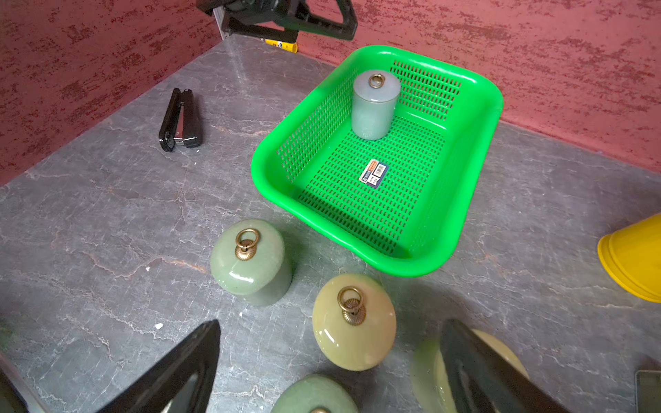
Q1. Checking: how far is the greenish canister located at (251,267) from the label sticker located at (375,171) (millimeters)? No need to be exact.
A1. ~264 mm.

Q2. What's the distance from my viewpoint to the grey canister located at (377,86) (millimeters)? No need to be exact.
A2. ~376 mm.

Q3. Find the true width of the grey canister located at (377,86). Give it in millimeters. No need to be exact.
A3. ~72 mm.

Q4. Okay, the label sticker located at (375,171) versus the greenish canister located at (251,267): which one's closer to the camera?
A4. The greenish canister.

